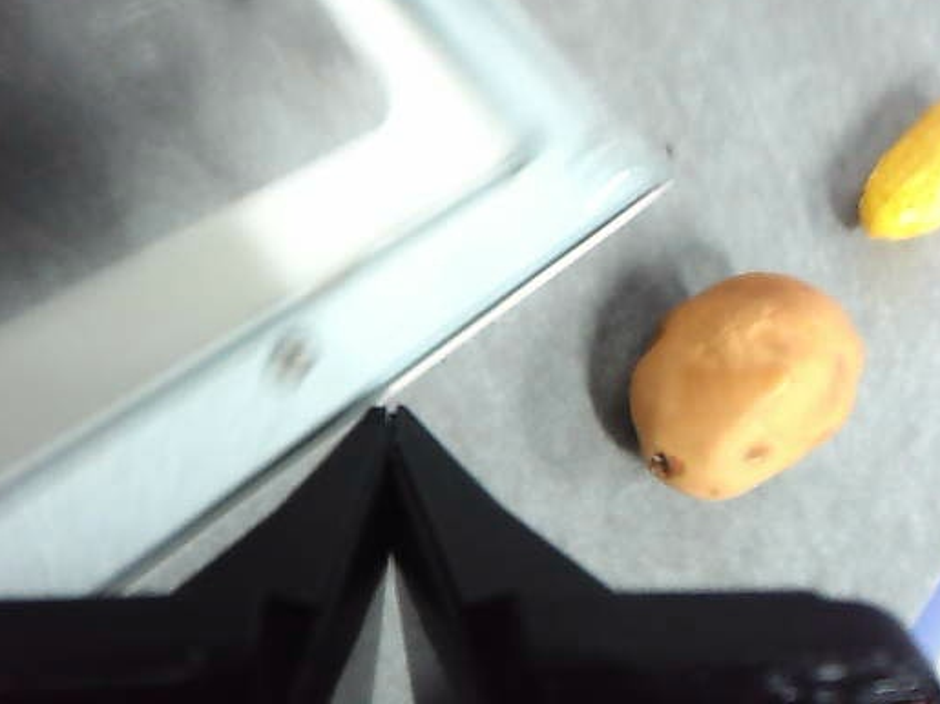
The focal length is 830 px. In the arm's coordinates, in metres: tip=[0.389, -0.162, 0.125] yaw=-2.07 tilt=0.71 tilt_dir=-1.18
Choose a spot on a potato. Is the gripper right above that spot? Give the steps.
Potato: pixel (749, 385)
Where the gripper would land: (191, 444)
Gap right in the image ~ 0.162 m
Gap up in the image ~ 0.016 m
Image right, in the arm's axes = (cos(yaw), sin(yaw)) = (cos(-2.07), sin(-2.07)) = (-0.479, -0.878)
Image up, in the arm's axes = (-sin(yaw), cos(yaw)) = (0.878, -0.479)
Move = gap right * image right + gap up * image up = 0.162 * (-0.479, -0.878) + 0.016 * (0.878, -0.479) = (-0.064, -0.150) m
New position = tip + move = (0.389, -0.162) + (-0.064, -0.150) = (0.325, -0.312) m
Length of the move = sqrt((-0.064)**2 + (-0.150)**2) = 0.163 m
Lined up (within 0.02 m)? 0.163 >= 0.02, so no
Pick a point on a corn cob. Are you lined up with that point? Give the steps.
Corn cob: pixel (913, 174)
Where the gripper would land: (191, 444)
Gap right in the image ~ 0.308 m
Gap up in the image ~ 0.111 m
Image right, in the arm's axes = (cos(yaw), sin(yaw)) = (cos(-2.07), sin(-2.07)) = (-0.479, -0.878)
Image up, in the arm's axes = (-sin(yaw), cos(yaw)) = (0.878, -0.479)
Move = gap right * image right + gap up * image up = 0.308 * (-0.479, -0.878) + 0.111 * (0.878, -0.479) = (-0.050, -0.324) m
New position = tip + move = (0.389, -0.162) + (-0.050, -0.324) = (0.339, -0.486) m
Length of the move = sqrt((-0.050)**2 + (-0.324)**2) = 0.328 m
Lined up (within 0.02 m)? 0.328 >= 0.02, so no
